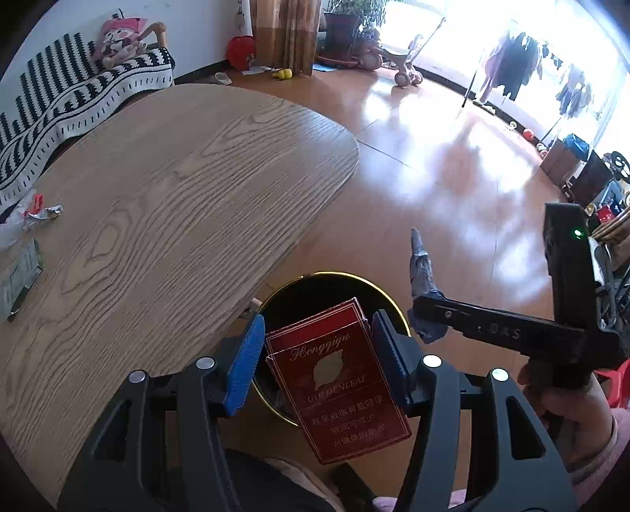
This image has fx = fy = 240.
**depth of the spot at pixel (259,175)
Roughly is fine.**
Somewhere near 22 cm.

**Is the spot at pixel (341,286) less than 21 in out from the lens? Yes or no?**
yes

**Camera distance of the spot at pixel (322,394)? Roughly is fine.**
10 cm or so.

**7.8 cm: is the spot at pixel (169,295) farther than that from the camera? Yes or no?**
yes

